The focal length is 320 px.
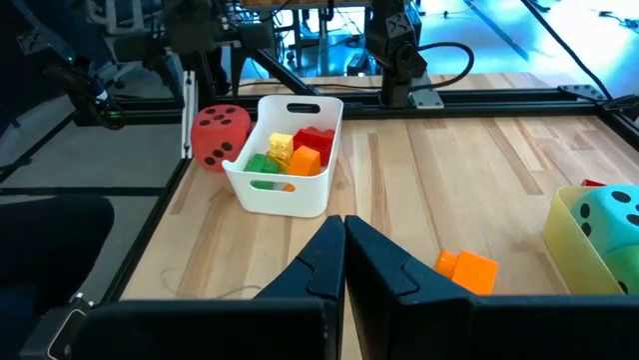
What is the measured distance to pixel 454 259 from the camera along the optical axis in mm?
351

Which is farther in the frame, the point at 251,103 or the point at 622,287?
the point at 251,103

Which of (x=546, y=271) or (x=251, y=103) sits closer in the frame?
(x=546, y=271)

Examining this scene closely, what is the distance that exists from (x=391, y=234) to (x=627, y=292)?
0.736ft

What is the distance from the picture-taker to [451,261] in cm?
34.9

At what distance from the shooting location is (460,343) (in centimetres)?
4.0

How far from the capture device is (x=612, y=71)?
2.452 m

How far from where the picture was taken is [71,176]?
1.880 meters

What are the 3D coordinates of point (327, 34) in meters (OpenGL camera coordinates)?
(0.100, 1.233, -2.788)

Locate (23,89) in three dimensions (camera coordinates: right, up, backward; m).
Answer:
(-2.227, 0.670, -2.446)

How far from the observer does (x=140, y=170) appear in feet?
6.175

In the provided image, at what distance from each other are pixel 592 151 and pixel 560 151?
4.9cm

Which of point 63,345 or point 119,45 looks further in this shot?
point 119,45

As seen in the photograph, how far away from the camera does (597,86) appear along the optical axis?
634 mm

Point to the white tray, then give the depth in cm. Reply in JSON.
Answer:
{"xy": [285, 191], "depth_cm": 40.8}

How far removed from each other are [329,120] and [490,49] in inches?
118.68

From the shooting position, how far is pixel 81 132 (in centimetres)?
223.9

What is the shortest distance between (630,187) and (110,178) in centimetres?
213.0
